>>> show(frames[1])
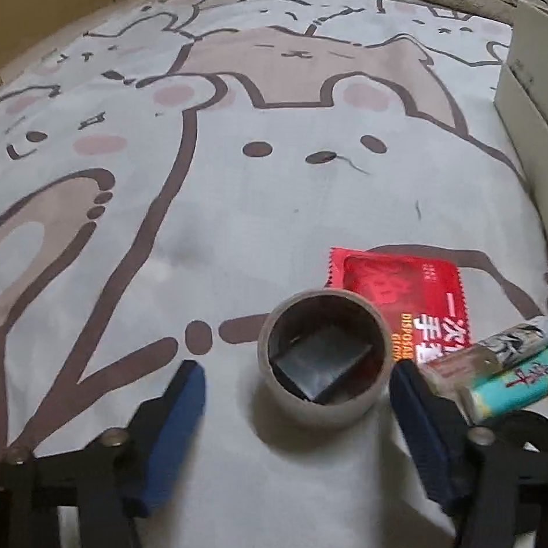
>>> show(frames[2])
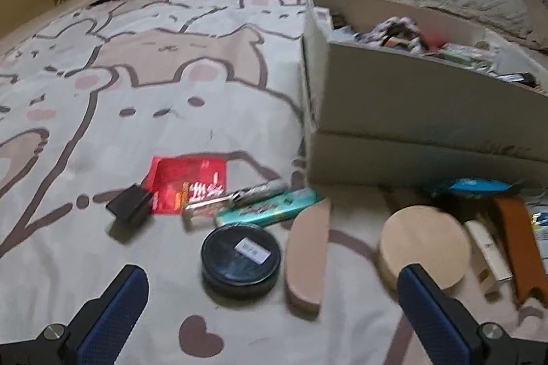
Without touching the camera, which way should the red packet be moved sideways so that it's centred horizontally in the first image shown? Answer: left
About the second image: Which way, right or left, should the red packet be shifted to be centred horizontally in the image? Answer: right
